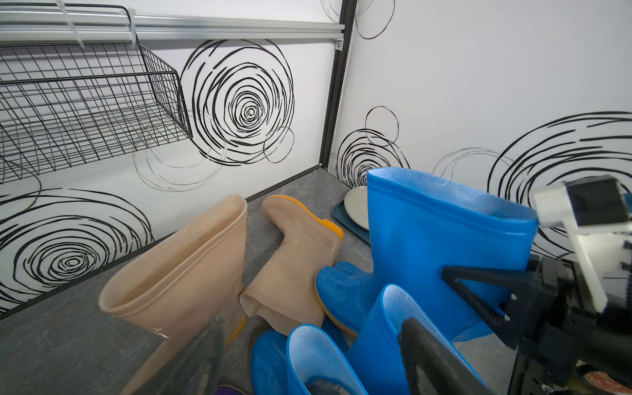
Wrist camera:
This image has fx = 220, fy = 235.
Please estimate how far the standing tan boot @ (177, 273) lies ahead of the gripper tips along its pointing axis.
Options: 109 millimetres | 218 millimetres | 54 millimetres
109 millimetres
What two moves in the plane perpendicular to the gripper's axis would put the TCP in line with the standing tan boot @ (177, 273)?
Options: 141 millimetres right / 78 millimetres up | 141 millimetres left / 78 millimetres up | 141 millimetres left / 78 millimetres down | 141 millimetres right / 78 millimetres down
141 millimetres left / 78 millimetres down
